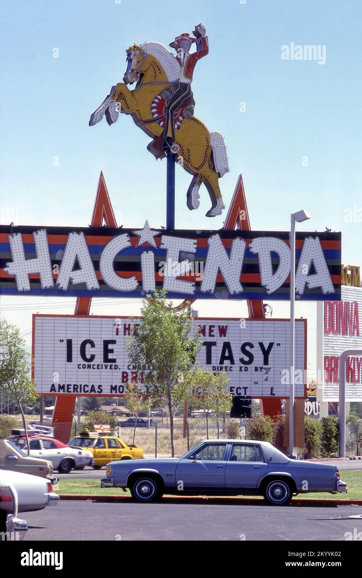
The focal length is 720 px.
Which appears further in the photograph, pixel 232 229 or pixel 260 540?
pixel 232 229

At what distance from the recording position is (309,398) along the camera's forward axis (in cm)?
7619

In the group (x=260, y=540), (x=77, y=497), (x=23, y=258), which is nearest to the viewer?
(x=260, y=540)

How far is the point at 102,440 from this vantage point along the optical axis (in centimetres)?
2961

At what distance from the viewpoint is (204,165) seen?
35.6 meters

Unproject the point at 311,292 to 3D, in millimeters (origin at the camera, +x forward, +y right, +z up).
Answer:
(35156, 6374, -172)

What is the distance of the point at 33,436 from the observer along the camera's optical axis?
1163 inches

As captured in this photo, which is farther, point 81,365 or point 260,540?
point 81,365

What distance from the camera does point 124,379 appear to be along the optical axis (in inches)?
1361

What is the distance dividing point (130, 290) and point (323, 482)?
66.1ft

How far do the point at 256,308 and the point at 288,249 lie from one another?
328cm

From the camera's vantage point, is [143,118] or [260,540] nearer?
[260,540]

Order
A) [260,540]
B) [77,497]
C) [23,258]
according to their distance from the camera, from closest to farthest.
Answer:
[260,540] < [77,497] < [23,258]

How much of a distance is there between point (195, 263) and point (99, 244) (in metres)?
4.72

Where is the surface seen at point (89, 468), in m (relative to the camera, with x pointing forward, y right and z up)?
(31.81, -4.05, -7.89)

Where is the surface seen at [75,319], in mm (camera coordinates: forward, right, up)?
(34969, -5114, -1477)

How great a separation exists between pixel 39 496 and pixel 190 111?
26.5 m

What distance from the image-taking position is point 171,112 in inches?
1375

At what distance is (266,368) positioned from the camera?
35.0m

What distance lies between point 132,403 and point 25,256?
1229 centimetres

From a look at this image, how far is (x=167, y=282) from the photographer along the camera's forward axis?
3494 centimetres

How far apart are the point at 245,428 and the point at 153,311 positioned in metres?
12.8

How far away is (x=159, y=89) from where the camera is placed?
34.9m
